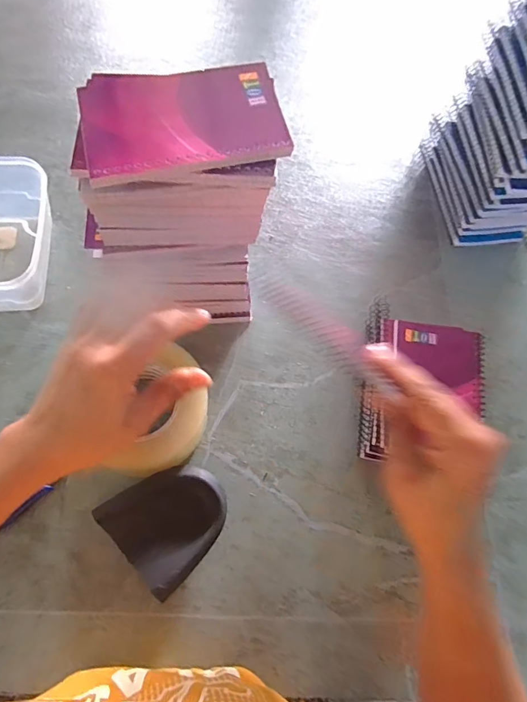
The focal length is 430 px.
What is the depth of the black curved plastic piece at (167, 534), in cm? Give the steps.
Endpoints: (125, 558), (220, 485)
Real size ≈ 11.1 cm
Apparent size = √((220 - 125)² + (558 - 485)²) = 120 px
Distance = focal length · real size / apparent size = 430 · 11.1 / 120 = 39.8 cm
